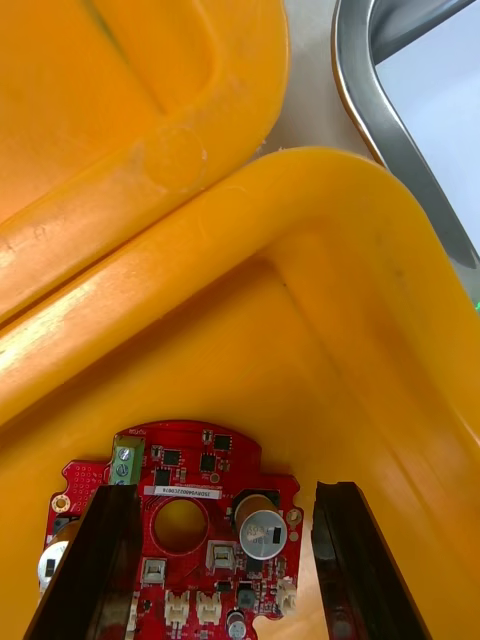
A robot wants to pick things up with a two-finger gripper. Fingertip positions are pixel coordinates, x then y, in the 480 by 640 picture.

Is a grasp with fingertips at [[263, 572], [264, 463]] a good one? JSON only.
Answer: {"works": true}

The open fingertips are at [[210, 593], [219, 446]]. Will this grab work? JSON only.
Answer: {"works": false, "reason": "slips"}

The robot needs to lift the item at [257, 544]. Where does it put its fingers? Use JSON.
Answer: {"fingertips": [[207, 542], [303, 493]]}

